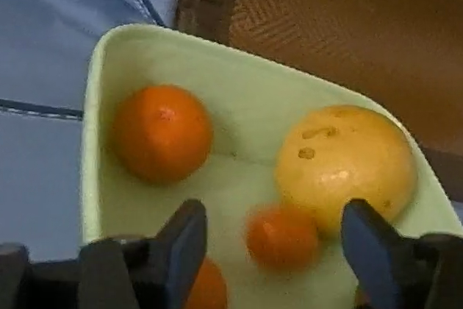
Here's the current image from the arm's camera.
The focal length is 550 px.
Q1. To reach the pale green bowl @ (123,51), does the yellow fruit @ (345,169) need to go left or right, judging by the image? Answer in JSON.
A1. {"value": "left"}

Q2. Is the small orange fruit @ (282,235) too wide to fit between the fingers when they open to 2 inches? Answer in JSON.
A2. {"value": false}

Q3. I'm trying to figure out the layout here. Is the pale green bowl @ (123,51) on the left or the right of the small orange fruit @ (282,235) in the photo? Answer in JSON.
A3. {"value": "left"}

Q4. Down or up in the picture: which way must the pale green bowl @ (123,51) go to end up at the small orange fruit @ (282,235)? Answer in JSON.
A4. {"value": "down"}

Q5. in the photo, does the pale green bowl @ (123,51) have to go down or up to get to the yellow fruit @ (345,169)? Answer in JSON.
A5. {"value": "down"}

